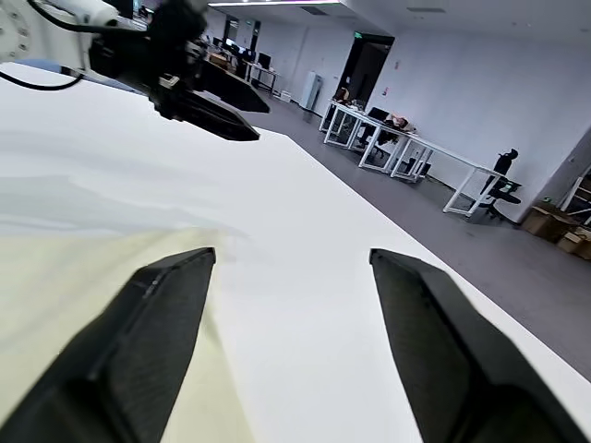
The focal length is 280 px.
Between the spot at pixel (18, 51) and the T-shirt at pixel (83, 305), the lens is nearest to the T-shirt at pixel (83, 305).
From the viewpoint of this photo, the spot at pixel (148, 363) is 0.060 meters away.
Looking through the camera, the spot at pixel (220, 107) is about 0.277 meters away.
The z-distance from the camera to the spot at pixel (379, 263) is 0.094 meters.
The spot at pixel (174, 289) lies at roughly 0.071 meters from the camera.
Measured from the camera, the spot at pixel (439, 285) is 0.066 meters away.
